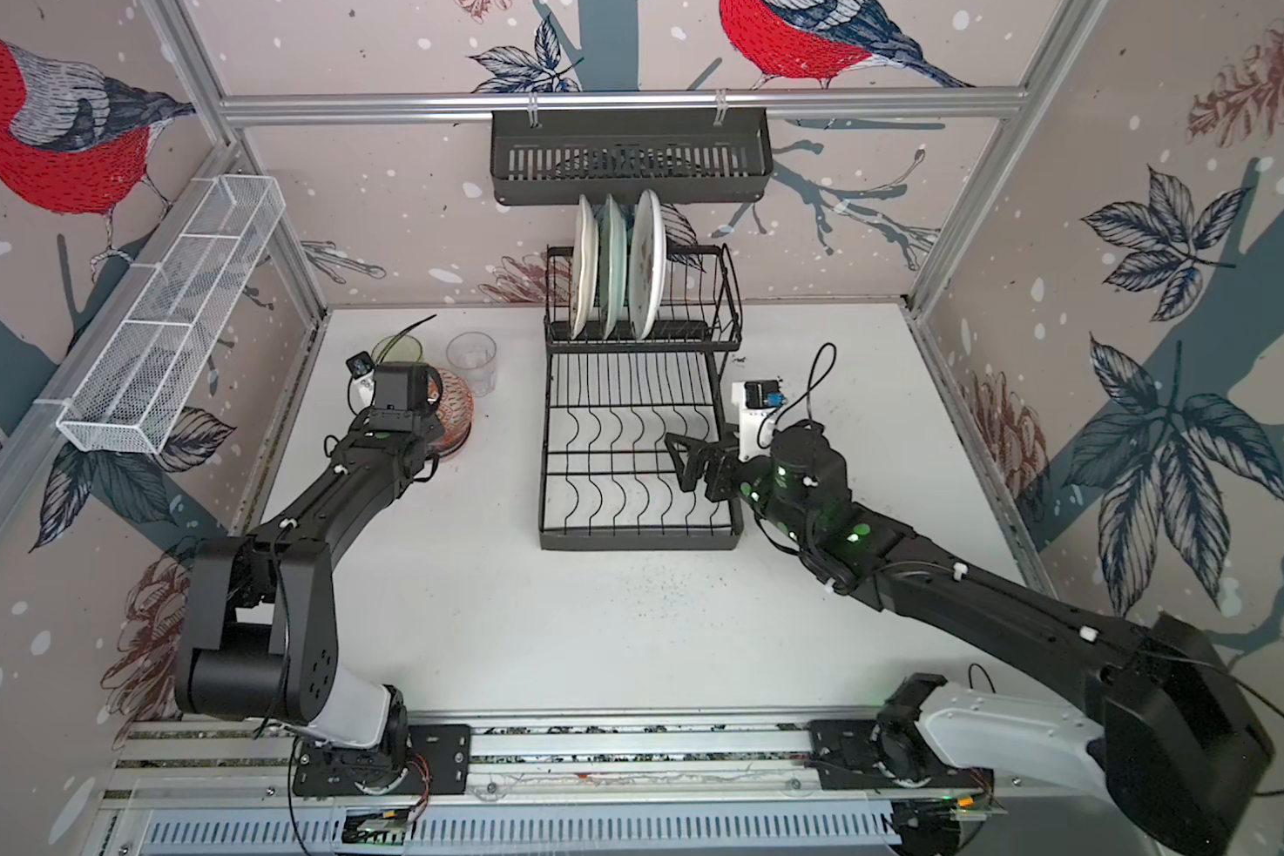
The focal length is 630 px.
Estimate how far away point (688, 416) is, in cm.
104.0
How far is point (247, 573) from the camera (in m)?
0.482
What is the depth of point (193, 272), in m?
0.851
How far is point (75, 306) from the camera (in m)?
0.714
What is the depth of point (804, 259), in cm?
121.1
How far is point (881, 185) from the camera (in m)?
1.087
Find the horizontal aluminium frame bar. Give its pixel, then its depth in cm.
(233, 106), 94.4 cm
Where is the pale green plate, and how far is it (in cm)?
(612, 245), 78.0 cm
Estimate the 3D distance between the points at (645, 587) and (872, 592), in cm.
36.4
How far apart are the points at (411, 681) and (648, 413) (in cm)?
51.8
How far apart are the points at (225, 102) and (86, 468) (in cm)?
54.7
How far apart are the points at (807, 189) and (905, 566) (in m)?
0.725
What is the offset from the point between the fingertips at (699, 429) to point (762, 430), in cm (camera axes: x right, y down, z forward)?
4.4, -1.4, -13.2
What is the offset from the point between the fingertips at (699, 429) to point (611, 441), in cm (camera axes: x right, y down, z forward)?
-10.7, 4.1, 19.1
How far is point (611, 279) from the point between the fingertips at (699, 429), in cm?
22.4
